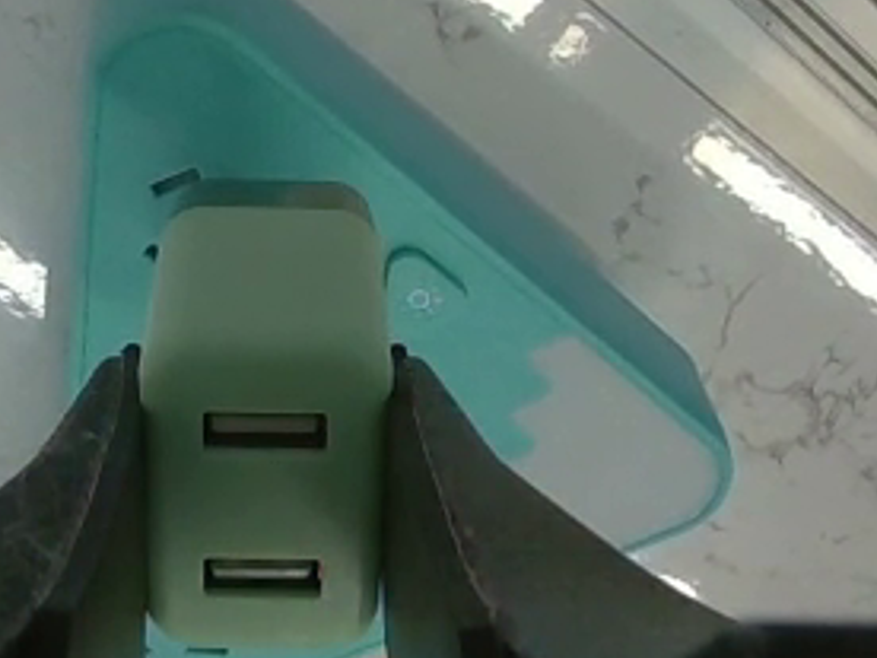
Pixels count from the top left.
> If the true camera distance of the teal power strip were mistakenly recorded as the distance of the pale green USB plug adapter, would the recorded value for the pale green USB plug adapter be too low or too high?
Options: too high | too low
too high
> Suppose the teal power strip moved straight down the image without any sideways drift. Would it end up in the left half of the frame?
Options: no | yes
yes
> In standard image coordinates, is the x value of the teal power strip less than half the image width?
Options: no | yes
yes
> To touch the teal power strip, would the camera have to travel farther than the pale green USB plug adapter is from it?
Options: no | yes
yes
> If you stood behind the camera looking the way it points, which hand would be on the side of the pale green USB plug adapter: left or right?
Options: right | left
left
> Should a centred tool travel away from or towards the right side of the frame to grab the pale green USB plug adapter?
Options: towards | away from
away from
